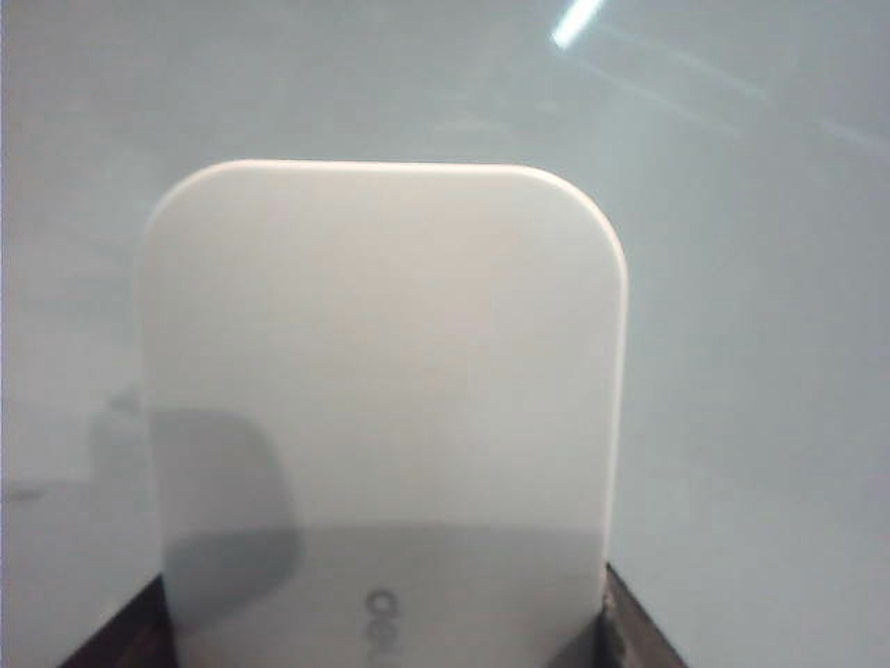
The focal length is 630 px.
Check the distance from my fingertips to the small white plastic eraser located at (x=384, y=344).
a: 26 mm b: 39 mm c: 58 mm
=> b
